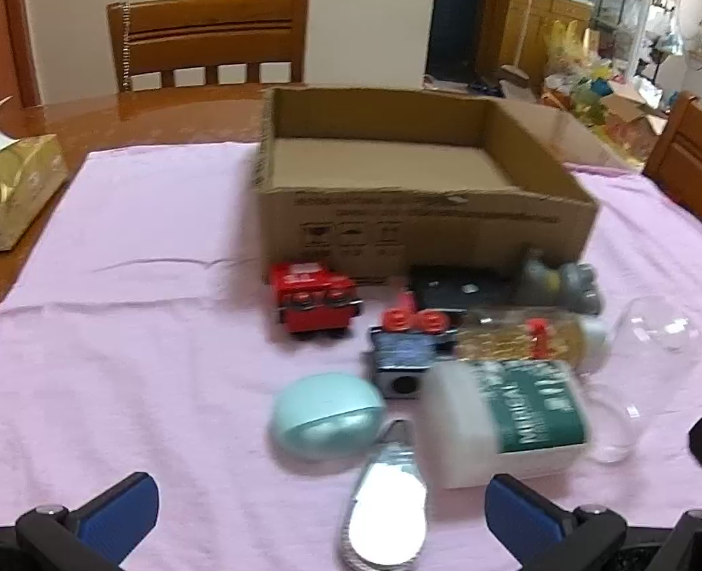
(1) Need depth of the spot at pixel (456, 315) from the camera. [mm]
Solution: I'd estimate 320 mm.
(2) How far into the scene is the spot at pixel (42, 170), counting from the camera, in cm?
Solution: The spot at pixel (42, 170) sits about 40.7 cm away.
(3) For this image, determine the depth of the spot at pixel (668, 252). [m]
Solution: The spot at pixel (668, 252) sits about 0.446 m away.
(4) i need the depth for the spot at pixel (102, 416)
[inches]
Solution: I'd say 9.9 in.
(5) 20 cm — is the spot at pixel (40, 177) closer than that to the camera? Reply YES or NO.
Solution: NO
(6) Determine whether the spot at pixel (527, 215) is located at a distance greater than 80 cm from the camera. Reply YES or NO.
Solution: NO
